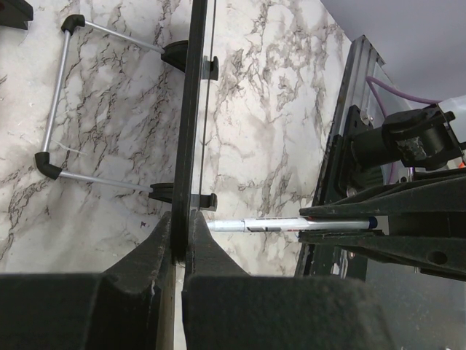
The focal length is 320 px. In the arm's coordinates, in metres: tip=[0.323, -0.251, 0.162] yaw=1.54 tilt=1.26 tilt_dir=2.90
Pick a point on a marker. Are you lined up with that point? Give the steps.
Marker: pixel (261, 224)
Where the gripper would land if lowered vertically: (94, 248)
Gap right in the picture: about 0.080 m
Gap up in the picture: about 0.010 m
Picture right, in the arm's axes = (cos(yaw), sin(yaw)) = (cos(1.54), sin(1.54)) = (0.031, 1.000)
Picture up, in the arm's axes = (-sin(yaw), cos(yaw)) = (-1.000, 0.031)
Move = gap right * picture right + gap up * picture up = 0.080 * (0.031, 1.000) + 0.010 * (-1.000, 0.031) = (-0.008, 0.080) m
Target = tip + move = (0.323, -0.251) + (-0.008, 0.080) = (0.315, -0.171) m
Distance to move = sqrt((-0.008)^2 + 0.080^2) = 0.080 m
Lined up (within 0.02 m)? 0.080 >= 0.02, so no
